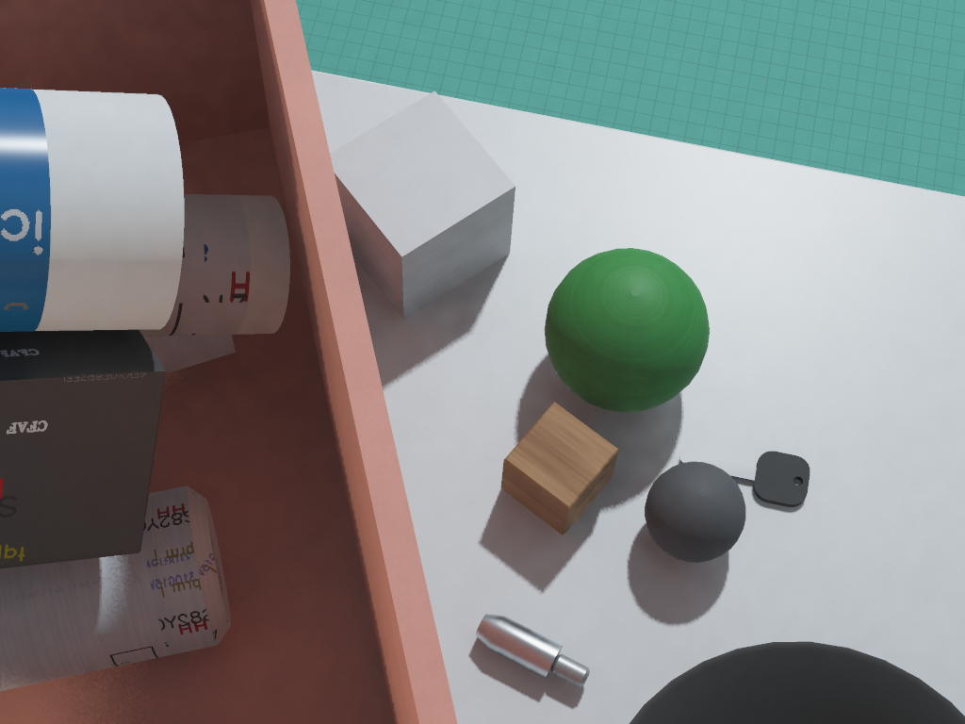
> what depth is the plug near column 529, row 649 at
I need it in inches. Answer in JSON.
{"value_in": 26.0}
> what's the real distance the ball near column 695, row 512 to the plug near column 529, row 649
I need it in inches. Answer in JSON.
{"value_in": 3.3}
> Quick one: depth of the ball near column 695, row 512? I need it in inches. Answer in JSON.
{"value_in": 26.0}
> How far away does the key near column 768, row 476 sit from the point where this was shot? I need it in inches. Answer in JSON.
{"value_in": 27.7}
> What's the distance to the spot at column 650, row 393 from the camera position? I need it in inches. Answer in JSON.
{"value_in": 26.7}
> Tell me the distance between the key near column 768, row 476 and the spot at column 30, row 75. I need it in inches. Answer in JSON.
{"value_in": 13.5}
